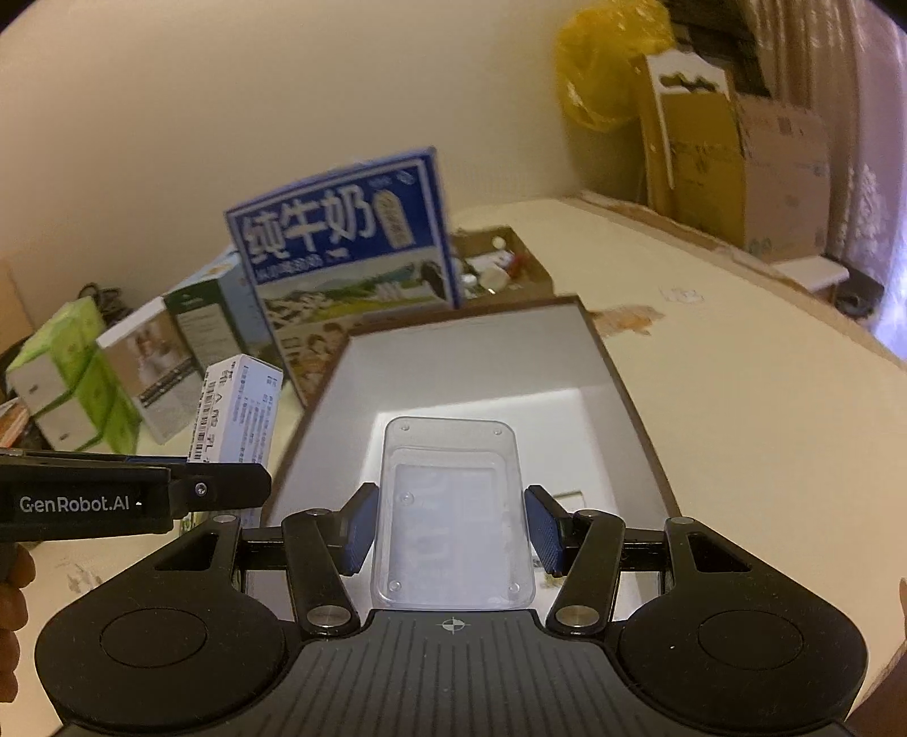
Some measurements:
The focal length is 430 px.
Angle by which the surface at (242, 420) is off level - 76 deg
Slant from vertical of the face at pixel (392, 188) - 2 deg
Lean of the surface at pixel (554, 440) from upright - 88 deg
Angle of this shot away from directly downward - 56 deg
